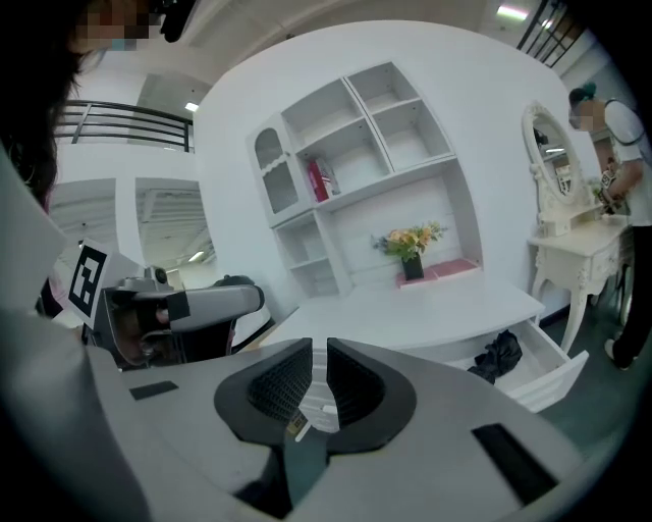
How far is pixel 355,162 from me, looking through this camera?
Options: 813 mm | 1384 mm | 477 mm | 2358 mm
813 mm
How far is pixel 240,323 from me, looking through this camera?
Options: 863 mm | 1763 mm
863 mm
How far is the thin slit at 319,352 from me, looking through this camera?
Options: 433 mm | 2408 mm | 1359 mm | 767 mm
433 mm
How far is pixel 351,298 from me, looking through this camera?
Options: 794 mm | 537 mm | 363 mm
794 mm
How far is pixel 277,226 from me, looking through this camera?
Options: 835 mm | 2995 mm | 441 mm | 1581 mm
835 mm
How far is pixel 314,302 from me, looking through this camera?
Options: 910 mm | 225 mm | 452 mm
910 mm
